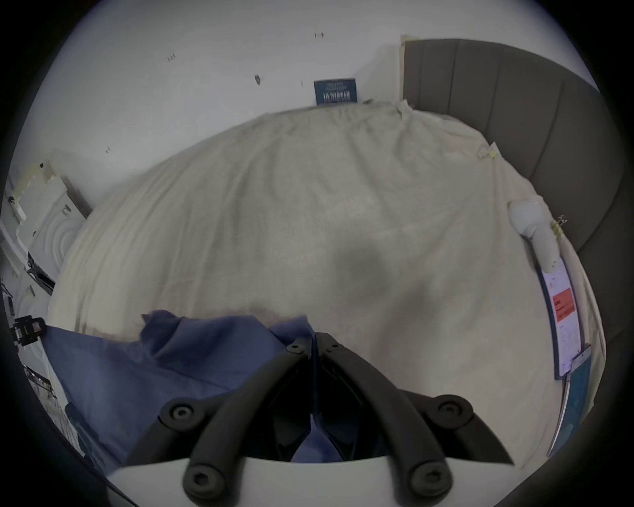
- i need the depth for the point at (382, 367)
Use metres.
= 0.123
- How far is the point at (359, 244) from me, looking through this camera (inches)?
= 7.3
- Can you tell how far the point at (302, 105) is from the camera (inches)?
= 24.9
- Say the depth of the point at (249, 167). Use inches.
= 12.3
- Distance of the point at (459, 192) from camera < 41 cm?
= Yes.
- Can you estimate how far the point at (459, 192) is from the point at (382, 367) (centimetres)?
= 23.9
